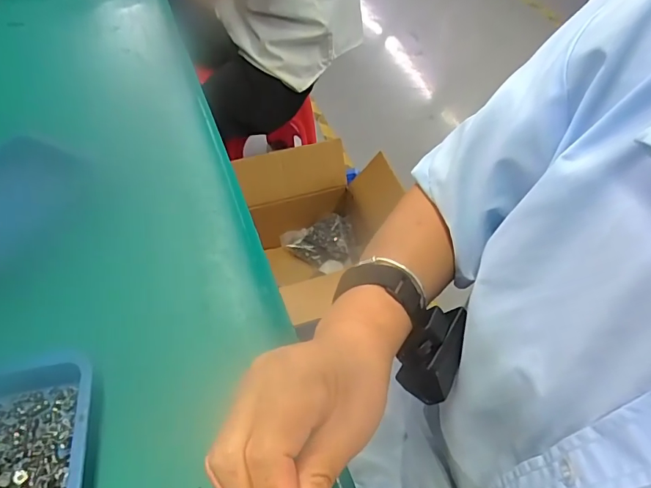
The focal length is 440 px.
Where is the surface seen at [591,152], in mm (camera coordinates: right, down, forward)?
(131, -45, 219)

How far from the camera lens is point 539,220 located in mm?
245

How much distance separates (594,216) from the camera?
218 mm

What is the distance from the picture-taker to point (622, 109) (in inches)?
8.08

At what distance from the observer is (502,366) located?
269mm

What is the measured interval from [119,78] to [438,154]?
431 millimetres

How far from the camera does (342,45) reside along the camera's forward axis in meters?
1.036

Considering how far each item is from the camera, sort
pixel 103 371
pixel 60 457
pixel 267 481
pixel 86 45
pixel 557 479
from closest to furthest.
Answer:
pixel 267 481 < pixel 557 479 < pixel 60 457 < pixel 103 371 < pixel 86 45

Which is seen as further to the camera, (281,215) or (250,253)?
(281,215)

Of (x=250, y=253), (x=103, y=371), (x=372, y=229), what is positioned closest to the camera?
(x=103, y=371)

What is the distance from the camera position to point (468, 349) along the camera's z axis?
0.296 meters

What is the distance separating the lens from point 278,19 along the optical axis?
37.90 inches

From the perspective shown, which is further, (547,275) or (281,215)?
(281,215)

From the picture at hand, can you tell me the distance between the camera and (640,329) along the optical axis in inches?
7.76

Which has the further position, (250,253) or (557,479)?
(250,253)

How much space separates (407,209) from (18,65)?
22.57 inches

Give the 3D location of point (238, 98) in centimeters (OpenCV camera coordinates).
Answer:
(-19.2, -32.2, 98.2)

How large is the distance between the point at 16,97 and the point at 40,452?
1.592 feet

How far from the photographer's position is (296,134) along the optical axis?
5.090 feet

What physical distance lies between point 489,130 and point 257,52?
31.38 inches

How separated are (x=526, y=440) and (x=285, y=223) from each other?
1010 mm

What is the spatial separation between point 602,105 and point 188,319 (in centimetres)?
30.7

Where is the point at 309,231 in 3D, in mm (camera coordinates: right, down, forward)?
(-46, -36, 1249)
